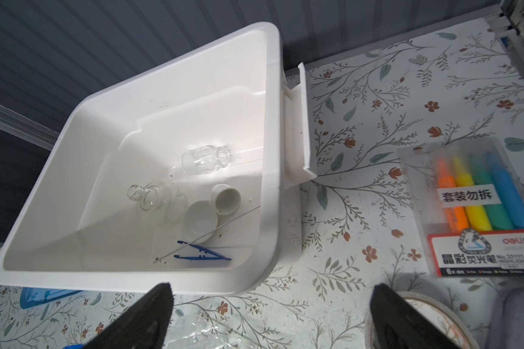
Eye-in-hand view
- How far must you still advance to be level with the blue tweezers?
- 7.2 inches along the approach axis.
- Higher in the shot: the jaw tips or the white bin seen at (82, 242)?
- In the shot, the white bin seen at (82, 242) appears higher than the jaw tips.
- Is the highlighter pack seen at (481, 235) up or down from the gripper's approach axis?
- Move the gripper down.
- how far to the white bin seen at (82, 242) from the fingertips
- My estimate: 12.6 inches.
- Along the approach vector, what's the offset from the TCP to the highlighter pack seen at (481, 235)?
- About 3.7 inches along the axis.
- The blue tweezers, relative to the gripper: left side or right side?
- Left.
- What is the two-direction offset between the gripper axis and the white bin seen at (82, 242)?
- The gripper should go 10.1 inches left and 4.4 inches down.
